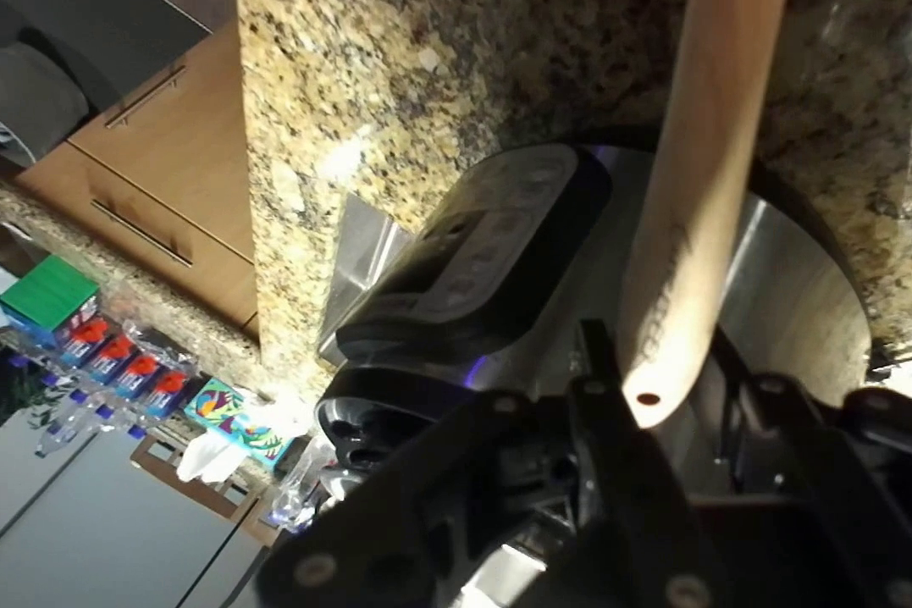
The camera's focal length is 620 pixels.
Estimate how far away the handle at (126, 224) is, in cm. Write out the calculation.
Actual size ≈ 21.1 cm
Edges: (91, 201), (191, 266)
Apparent size = √((191 - 91)² + (266 - 201)²) = 119 px
Depth = focal length × actual size / apparent size = 620 × 21.1 / 119 = 109.9 cm
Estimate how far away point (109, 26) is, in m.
2.101
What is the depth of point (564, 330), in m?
0.223
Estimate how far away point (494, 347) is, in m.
0.219
